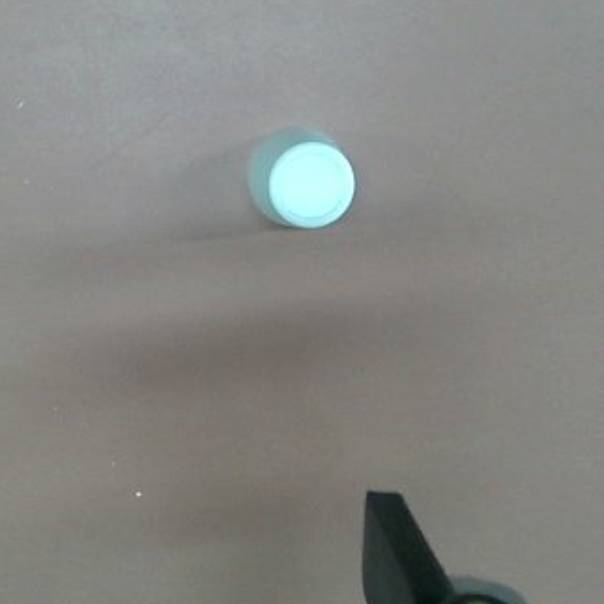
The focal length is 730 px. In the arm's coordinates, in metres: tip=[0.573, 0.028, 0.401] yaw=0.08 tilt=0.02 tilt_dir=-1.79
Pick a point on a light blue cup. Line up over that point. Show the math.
Light blue cup: at (300, 176)
Going straight down, the gripper lands at: (191, 251)
Error right in the picture ≈ 0.073 m
Error up in the picture ≈ 0.061 m
Picture right, in the arm's axes = (cos(yaw), sin(yaw)) = (cos(0.08), sin(0.08)) = (0.997, 0.080)
Picture up, in the arm's axes = (-sin(yaw), cos(yaw)) = (-0.080, 0.997)
Move = error right × picture right + error up × picture up = 0.073 × (0.997, 0.080) + 0.061 × (-0.080, 0.997) = (0.068, 0.067) m
Target = tip + move = (0.573, 0.028) + (0.068, 0.067) = (0.641, 0.095) m
Distance to move = √(0.068² + 0.067²) = 0.095 m
Already lined up (within 0.02 m)? 0.095 ≥ 0.02, so no
